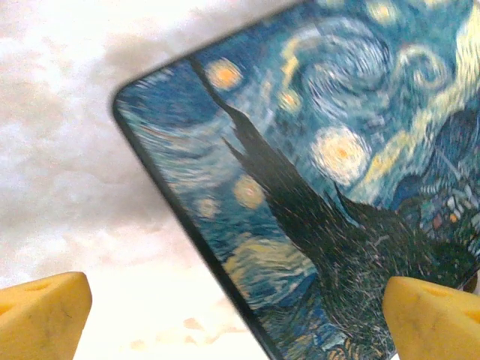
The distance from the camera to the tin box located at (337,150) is 0.153 m.
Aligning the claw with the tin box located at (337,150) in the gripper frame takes 0.052 m to the right and 0.020 m up.
